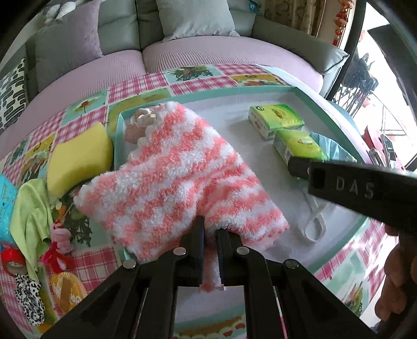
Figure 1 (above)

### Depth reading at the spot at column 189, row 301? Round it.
Somewhere near 10 centimetres.

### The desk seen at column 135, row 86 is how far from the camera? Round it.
26 centimetres.

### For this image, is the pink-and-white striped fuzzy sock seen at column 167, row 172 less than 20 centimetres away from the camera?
yes

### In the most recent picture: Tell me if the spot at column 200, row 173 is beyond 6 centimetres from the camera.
yes

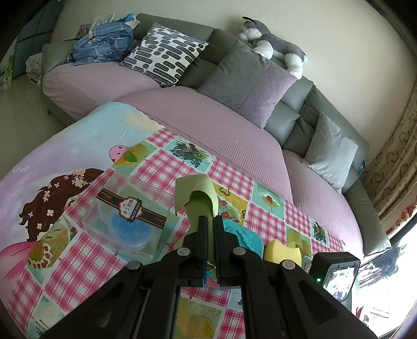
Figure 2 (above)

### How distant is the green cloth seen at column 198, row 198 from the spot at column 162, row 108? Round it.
I get 49 centimetres.

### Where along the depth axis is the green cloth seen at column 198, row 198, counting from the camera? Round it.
I'd estimate 14 centimetres.

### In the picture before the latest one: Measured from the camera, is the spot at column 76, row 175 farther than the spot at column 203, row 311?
yes

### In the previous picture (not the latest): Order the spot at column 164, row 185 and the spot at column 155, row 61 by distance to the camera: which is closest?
Looks like the spot at column 164, row 185.

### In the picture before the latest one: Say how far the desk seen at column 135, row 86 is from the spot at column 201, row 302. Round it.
approx 36 centimetres

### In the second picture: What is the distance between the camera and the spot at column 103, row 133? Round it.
Depth: 30 centimetres.

